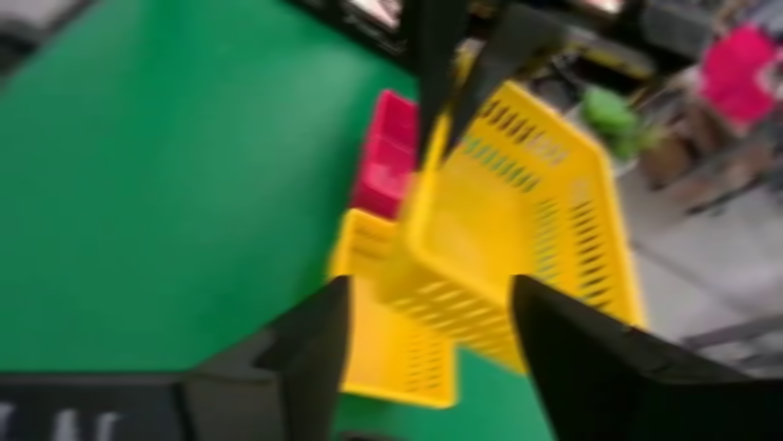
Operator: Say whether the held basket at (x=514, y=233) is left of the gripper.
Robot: No
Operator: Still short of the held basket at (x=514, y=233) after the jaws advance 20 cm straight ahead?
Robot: No
